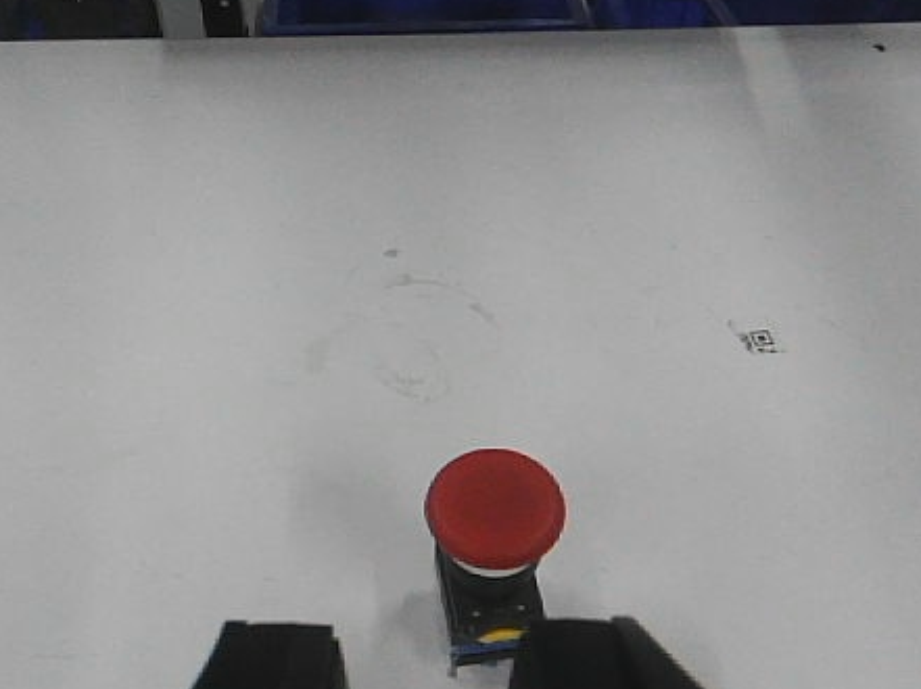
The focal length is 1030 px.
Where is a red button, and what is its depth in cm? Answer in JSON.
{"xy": [493, 504], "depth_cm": 28.2}
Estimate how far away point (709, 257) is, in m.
0.46
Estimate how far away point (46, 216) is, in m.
0.46
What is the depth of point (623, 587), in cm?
35.4
